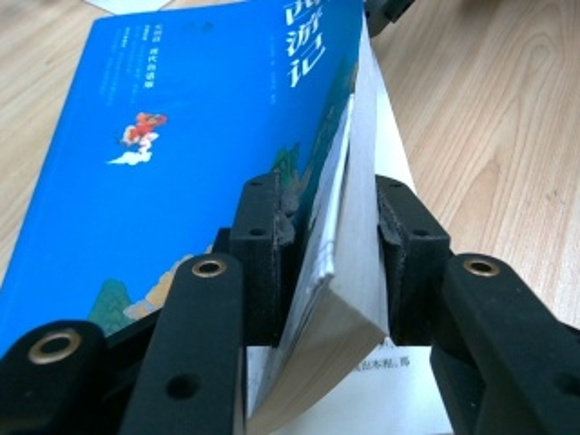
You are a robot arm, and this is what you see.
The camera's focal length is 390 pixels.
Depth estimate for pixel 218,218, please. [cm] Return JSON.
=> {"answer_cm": 16.0}
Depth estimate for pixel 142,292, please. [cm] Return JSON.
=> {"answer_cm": 14.2}
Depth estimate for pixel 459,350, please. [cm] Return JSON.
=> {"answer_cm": 7.4}
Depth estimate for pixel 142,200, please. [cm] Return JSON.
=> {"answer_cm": 16.8}
